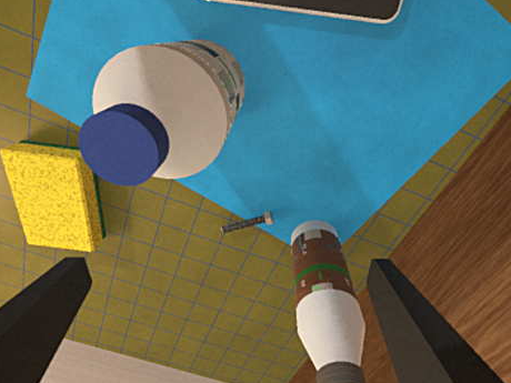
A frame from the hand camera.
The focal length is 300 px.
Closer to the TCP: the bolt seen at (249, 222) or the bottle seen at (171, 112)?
The bottle.
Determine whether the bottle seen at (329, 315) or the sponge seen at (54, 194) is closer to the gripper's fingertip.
The bottle.
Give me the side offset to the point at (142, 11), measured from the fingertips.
Left by 7.6 cm.
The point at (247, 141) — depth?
Approximately 26.4 cm.
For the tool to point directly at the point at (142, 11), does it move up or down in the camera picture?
Up.
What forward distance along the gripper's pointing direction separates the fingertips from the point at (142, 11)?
Approximately 17.7 cm.
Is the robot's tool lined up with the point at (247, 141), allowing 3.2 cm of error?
Yep.
